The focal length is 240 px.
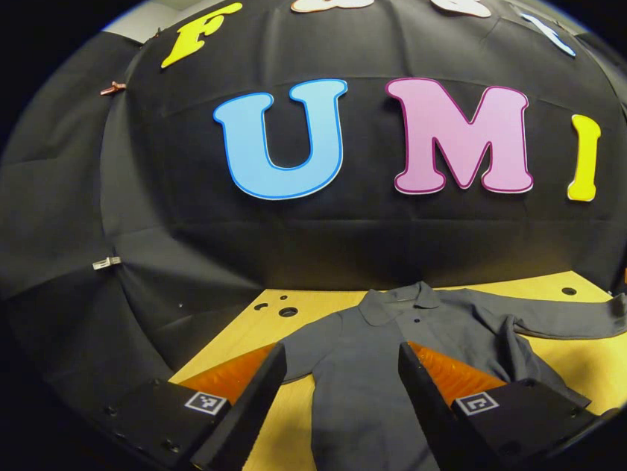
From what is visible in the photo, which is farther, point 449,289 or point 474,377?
point 449,289

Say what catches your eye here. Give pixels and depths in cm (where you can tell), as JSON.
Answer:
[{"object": "wooden table", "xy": [612, 362]}, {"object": "grey garment", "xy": [373, 384], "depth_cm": 30.1}]

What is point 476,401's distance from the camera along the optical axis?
5.5cm

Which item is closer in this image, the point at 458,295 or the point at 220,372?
the point at 220,372

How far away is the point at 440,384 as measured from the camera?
0.268ft

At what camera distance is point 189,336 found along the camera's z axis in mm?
705

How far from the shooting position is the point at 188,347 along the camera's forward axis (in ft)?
2.262

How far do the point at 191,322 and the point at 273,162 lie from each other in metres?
0.667

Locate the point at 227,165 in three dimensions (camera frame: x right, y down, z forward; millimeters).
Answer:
(-226, -204, 567)

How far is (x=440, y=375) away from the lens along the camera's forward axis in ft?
0.298

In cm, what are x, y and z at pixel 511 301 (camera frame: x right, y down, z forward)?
(49.2, 19.1, 42.3)

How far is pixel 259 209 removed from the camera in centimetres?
60.2

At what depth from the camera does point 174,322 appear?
0.688 metres

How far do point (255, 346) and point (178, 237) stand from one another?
48.1 centimetres

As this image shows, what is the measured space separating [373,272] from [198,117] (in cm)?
69.0

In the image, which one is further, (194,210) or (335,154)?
(194,210)

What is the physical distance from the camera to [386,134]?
444 mm

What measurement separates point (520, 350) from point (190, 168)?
92.5 cm
